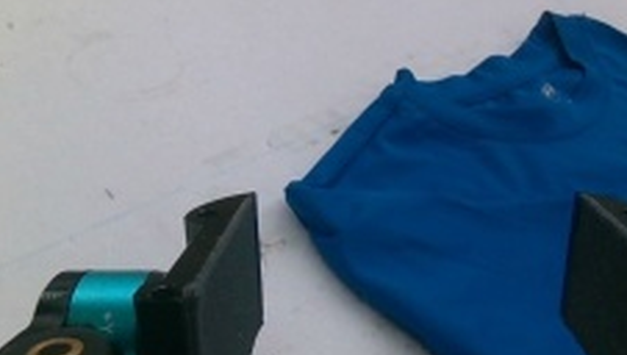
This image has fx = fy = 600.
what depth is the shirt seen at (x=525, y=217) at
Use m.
approximately 0.226 m
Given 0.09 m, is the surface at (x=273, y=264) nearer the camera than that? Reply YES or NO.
NO
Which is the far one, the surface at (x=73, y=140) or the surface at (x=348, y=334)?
the surface at (x=73, y=140)
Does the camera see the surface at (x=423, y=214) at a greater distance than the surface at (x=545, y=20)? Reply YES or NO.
NO
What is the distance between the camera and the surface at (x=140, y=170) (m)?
approximately 0.232 m
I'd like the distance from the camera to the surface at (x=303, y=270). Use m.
approximately 0.201 m
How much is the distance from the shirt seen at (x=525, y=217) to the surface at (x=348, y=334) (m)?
approximately 0.089 m
